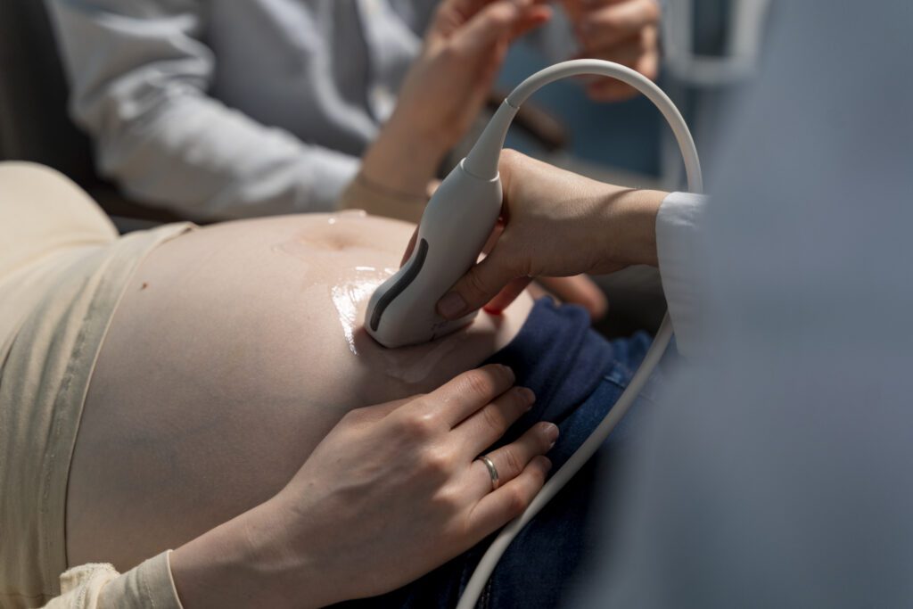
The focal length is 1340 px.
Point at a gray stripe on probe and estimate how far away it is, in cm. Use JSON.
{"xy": [400, 283], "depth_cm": 69.1}
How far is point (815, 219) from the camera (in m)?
0.488
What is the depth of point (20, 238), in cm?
84.5
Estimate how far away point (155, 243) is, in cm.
81.4
